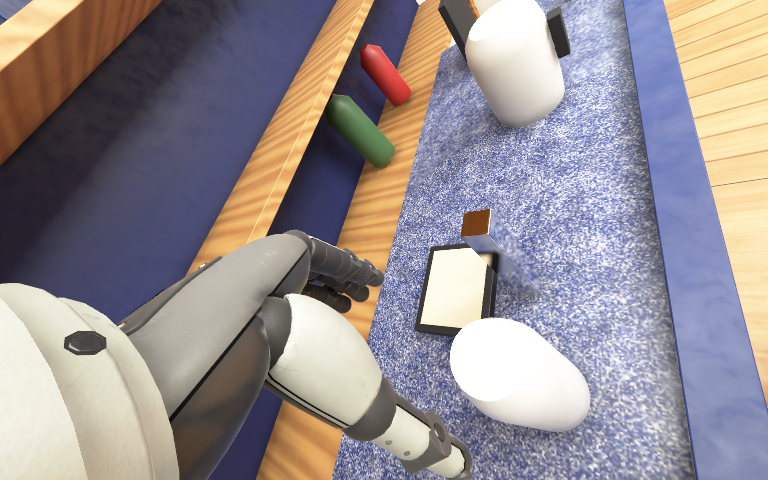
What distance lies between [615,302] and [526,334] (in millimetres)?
246

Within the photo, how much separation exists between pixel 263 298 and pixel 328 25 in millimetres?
1257

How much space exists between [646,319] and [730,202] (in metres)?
1.242

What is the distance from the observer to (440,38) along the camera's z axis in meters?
1.299

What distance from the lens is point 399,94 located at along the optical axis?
3.890ft

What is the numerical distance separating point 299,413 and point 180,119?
31.97 inches

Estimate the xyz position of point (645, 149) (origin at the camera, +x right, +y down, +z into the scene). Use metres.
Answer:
(0.429, -0.148, 0.484)

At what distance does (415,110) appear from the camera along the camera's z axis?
1.144 meters

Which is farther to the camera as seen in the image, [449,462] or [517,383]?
[517,383]

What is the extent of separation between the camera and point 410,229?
81.3 centimetres

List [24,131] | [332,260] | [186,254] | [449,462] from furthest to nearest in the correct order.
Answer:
1. [186,254]
2. [24,131]
3. [332,260]
4. [449,462]

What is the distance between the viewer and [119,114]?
64.5cm

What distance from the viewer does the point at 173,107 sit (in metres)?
0.723

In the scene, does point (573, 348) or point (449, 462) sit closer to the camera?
point (449, 462)

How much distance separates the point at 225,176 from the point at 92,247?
1.044 ft

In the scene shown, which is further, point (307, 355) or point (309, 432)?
point (309, 432)

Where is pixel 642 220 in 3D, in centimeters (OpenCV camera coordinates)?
(41.5, -3.1, 47.4)

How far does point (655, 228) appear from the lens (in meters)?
0.458

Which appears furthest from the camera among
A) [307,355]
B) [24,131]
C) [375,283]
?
[24,131]

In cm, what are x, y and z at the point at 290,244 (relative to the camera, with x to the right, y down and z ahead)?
(-3.2, 0.2, 10.1)

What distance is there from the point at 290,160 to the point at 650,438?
28.36 inches

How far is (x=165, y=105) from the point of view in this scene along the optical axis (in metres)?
0.711

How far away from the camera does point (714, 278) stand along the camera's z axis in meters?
0.362
